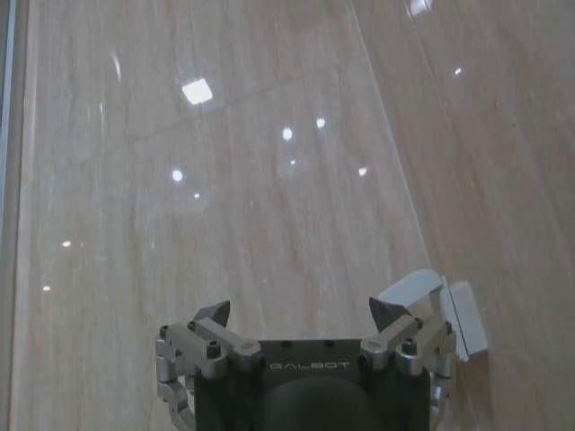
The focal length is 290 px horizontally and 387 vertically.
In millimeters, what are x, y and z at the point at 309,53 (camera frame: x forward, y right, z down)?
(823, 53, -357)

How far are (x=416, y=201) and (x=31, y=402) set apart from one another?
0.954 meters

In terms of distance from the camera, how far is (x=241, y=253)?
687mm

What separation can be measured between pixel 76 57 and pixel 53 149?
262mm

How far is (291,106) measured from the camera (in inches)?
30.87

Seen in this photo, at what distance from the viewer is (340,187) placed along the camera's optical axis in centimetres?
70.0

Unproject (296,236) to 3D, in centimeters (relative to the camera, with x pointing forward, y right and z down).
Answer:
(68.0, 1.4, 2.7)

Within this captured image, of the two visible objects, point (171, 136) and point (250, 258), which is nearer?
point (250, 258)

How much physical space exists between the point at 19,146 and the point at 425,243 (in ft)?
3.943

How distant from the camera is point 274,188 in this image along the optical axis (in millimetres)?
722

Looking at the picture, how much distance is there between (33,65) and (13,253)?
1.694 feet

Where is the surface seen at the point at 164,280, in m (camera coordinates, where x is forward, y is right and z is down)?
(0.696, -0.302, 0.107)

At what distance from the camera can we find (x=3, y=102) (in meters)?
0.916

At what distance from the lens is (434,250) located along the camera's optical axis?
615 millimetres

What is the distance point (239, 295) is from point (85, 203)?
1.654ft

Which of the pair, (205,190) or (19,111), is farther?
(19,111)

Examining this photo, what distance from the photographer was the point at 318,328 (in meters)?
0.617

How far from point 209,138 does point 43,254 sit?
1.662ft

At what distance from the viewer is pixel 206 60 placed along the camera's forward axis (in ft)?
2.884

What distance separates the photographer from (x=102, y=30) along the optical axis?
980 millimetres

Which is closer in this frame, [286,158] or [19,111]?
[286,158]
